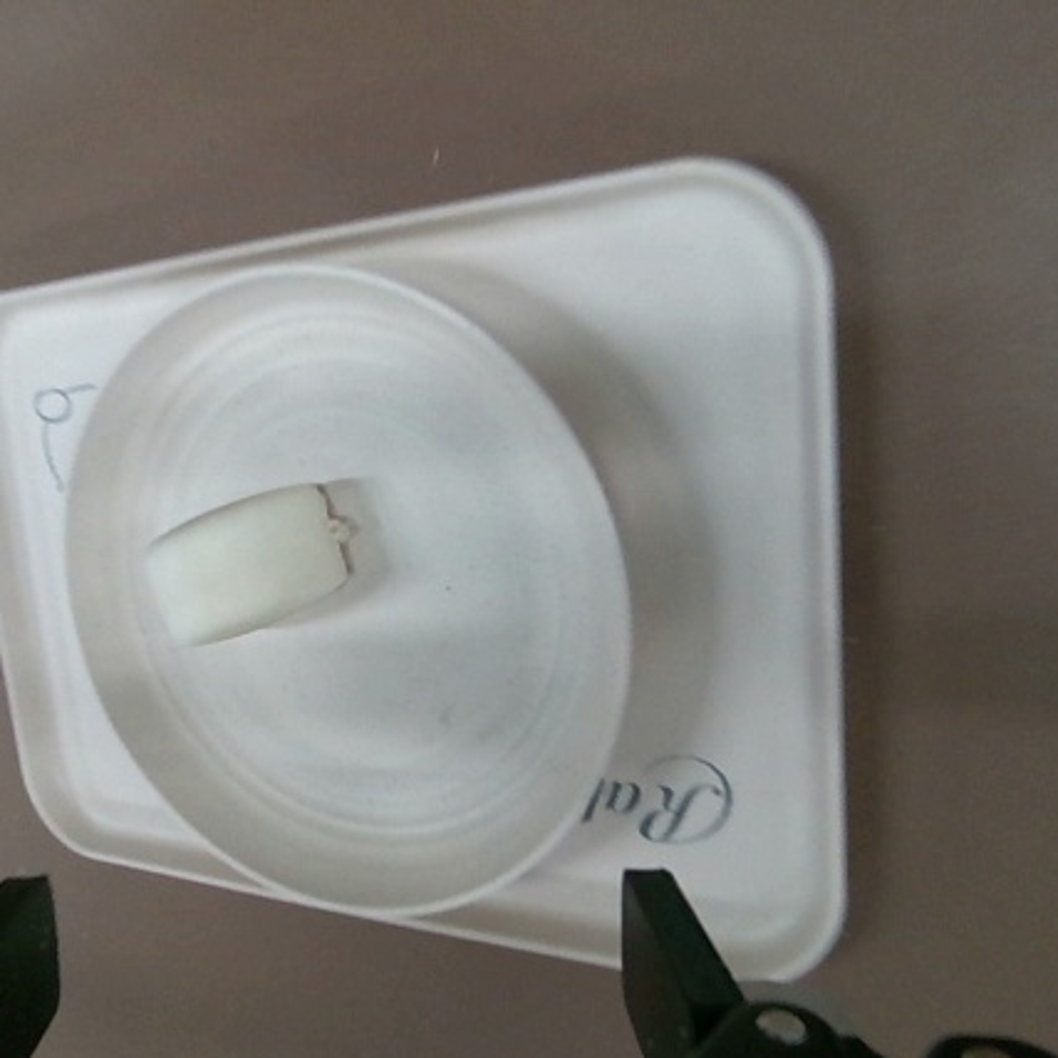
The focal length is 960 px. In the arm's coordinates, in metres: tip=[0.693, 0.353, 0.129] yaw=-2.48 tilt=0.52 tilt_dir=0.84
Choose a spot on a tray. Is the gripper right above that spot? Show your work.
Tray: pixel (719, 335)
Where the gripper would land: (581, 666)
Gap right in the picture ≈ 0.033 m
Gap up in the picture ≈ 0.092 m
Picture right, in the arm's axes = (cos(yaw), sin(yaw)) = (cos(-2.48), sin(-2.48)) = (-0.789, -0.614)
Picture up, in the arm's axes = (-sin(yaw), cos(yaw)) = (0.614, -0.789)
Move = gap right · picture right + gap up · picture up = 0.033 · (-0.789, -0.614) + 0.092 · (0.614, -0.789) = (0.030, -0.093) m
New position = tip + move = (0.693, 0.353) + (0.030, -0.093) = (0.723, 0.260) m
Length of the move = √(0.030² + (-0.093)²) = 0.098 m
Lined up (within 0.02 m)? 0.098 ≥ 0.02, so no
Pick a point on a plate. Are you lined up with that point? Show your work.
Plate: pixel (449, 759)
Where the gripper would land: (581, 666)
Gap right in the picture ≈ -0.042 m
Gap up in the picture ≈ -0.037 m
Picture right, in the arm's axes = (cos(yaw), sin(yaw)) = (cos(-2.48), sin(-2.48)) = (-0.789, -0.614)
Picture up, in the arm's axes = (-sin(yaw), cos(yaw)) = (0.614, -0.789)
Move = gap right · picture right + gap up · picture up = -0.042 · (-0.789, -0.614) + (-0.037) · (0.614, -0.789) = (0.010, 0.055) m
New position = tip + move = (0.693, 0.353) + (0.010, 0.055) = (0.703, 0.408) m
Length of the move = √(0.010² + 0.055²) = 0.056 m
Lined up (within 0.02 m)? 0.056 ≥ 0.02, so no
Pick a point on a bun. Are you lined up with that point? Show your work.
Bun: pixel (253, 566)
Where the gripper would land: (581, 666)
Gap right in the picture ≈ -0.096 m
Gap up in the picture ≈ 0.025 m
Picture right, in the arm's axes = (cos(yaw), sin(yaw)) = (cos(-2.48), sin(-2.48)) = (-0.789, -0.614)
Picture up, in the arm's axes = (-sin(yaw), cos(yaw)) = (0.614, -0.789)
Move = gap right · picture right + gap up · picture up = -0.096 · (-0.789, -0.614) + 0.025 · (0.614, -0.789) = (0.091, 0.039) m
New position = tip + move = (0.693, 0.353) + (0.091, 0.039) = (0.784, 0.392) m
Length of the move = √(0.091² + 0.039²) = 0.099 m
Lined up (within 0.02 m)? 0.099 ≥ 0.02, so no
